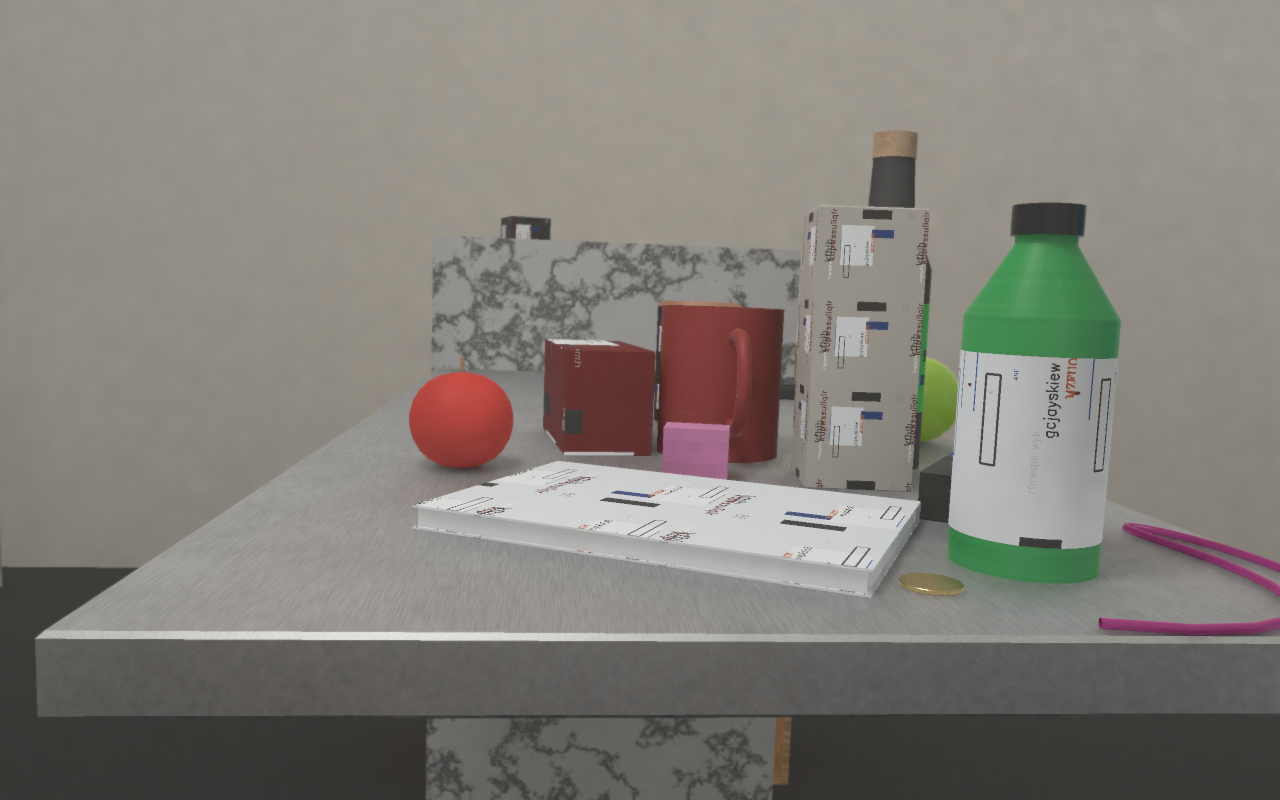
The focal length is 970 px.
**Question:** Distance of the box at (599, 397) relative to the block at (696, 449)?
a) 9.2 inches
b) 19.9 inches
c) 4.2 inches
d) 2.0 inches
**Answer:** c

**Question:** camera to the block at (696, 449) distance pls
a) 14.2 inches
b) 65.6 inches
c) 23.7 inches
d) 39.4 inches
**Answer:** c

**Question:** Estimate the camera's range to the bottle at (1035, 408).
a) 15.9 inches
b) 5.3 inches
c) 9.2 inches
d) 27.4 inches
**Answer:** a

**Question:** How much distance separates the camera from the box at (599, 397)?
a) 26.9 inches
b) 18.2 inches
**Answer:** a

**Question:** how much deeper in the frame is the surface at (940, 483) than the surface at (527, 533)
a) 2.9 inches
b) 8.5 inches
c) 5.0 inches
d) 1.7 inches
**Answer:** a

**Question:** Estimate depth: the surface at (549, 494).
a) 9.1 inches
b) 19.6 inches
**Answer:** b

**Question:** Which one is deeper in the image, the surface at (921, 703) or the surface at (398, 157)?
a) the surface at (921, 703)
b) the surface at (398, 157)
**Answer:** b

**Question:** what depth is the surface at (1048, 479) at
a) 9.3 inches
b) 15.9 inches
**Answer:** b

